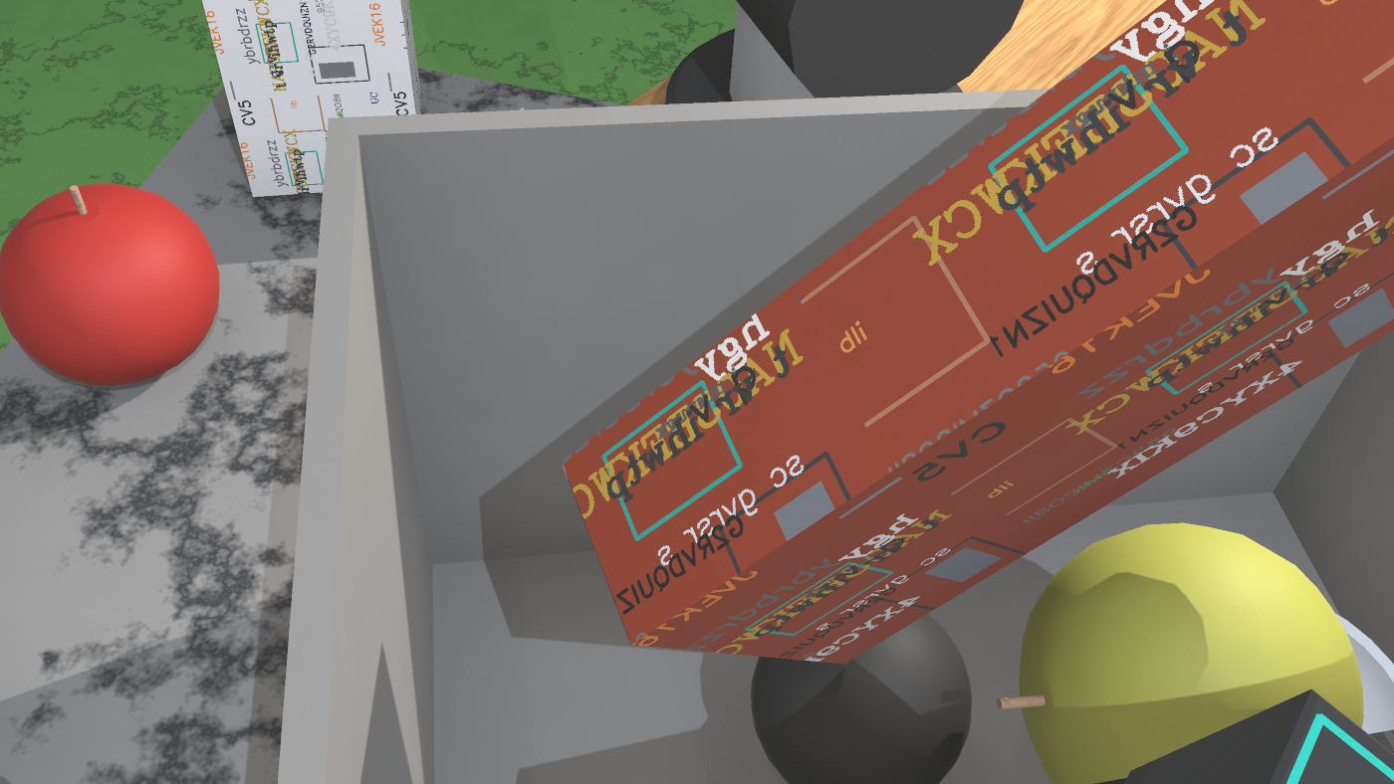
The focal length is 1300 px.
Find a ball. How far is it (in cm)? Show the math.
Pixel: (866, 711)
Endpoints: (761, 742), (970, 689)
Size in pixels = √((970 - 761)² + (742 - 689)²) = 216 px
True size ≈ 5.3 cm
Distance from the camera = focal length × true size / size in pixels = 1300 × 5.3 / 216 = 31.9 cm
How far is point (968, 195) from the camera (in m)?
0.225
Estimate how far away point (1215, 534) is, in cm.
28.4
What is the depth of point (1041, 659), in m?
0.287
